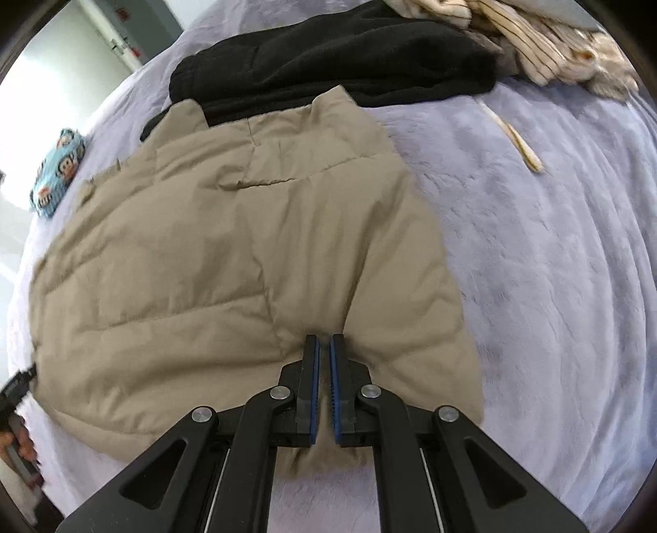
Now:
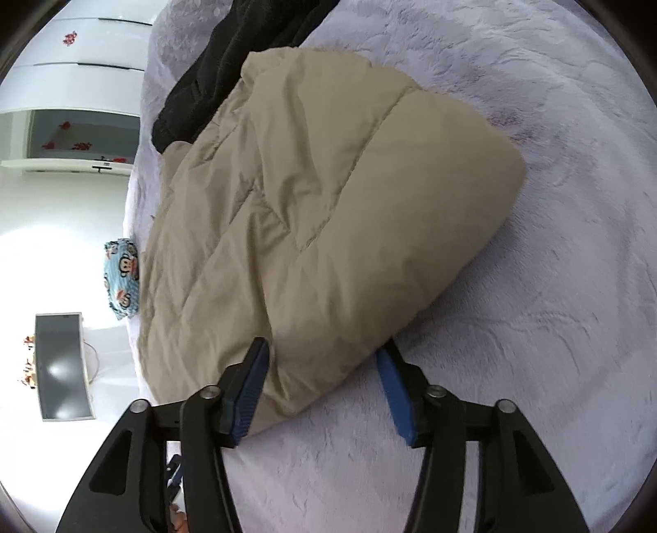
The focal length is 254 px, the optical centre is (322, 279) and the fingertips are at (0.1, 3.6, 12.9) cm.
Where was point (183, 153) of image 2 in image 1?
[192, 123]
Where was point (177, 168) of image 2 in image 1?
[177, 139]
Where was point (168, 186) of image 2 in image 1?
[156, 148]
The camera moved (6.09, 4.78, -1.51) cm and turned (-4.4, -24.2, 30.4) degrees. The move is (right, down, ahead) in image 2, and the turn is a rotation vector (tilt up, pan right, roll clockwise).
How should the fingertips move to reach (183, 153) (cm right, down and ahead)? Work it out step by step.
Match in image 1: (192, 123)
Lens distortion: large, but it has little effect on this depth
With the camera's turn undone = (192, 123) rotated by (4.4, 24.2, -30.4) degrees = (247, 176)
Parallax in x = 247 - 183 = 64 px
Pixels from centre = 247 - 322 = -75 px
Depth = (focal length · move right - pixels from centre · move ahead) / parallax = (254 · 6.09 - (-75) · (-1.51)) / 64 = (1546.86 - 113.25) / 64 = 1433.61 / 64 = 22.4 cm
Right of the camera ≈ -15.3 cm
Down from the camera ≈ -13.9 cm
From the fingertips = (right, down, depth) - fingertips = (-15.3, -13.9, 22.4) - (0.1, 3.6, 12.9) = (-15.4, -17.5, 9.5) cm
If I closed now, would that point be between the fingertips? no
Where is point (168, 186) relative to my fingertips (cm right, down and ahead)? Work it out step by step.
Match in image 1: (156, 148)
Lens distortion: too large to triangulate
Depth ≈ 23.0 cm
Right of the camera ≈ -17.1 cm
Down from the camera ≈ -10.4 cm
From the fingertips = (right, down, depth) - fingertips = (-17.1, -10.4, 23.0) - (0.1, 3.6, 12.9) = (-17.2, -14.0, 10.1) cm
If I closed now, would that point be between the fingertips? no
